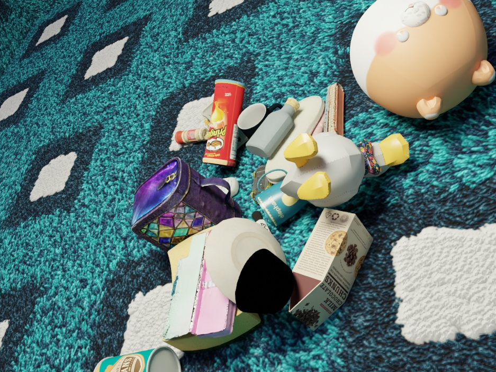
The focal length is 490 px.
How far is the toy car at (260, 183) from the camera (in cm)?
116.4
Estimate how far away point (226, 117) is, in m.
1.21
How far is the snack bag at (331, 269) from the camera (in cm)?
89.5
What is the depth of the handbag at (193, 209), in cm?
111.8
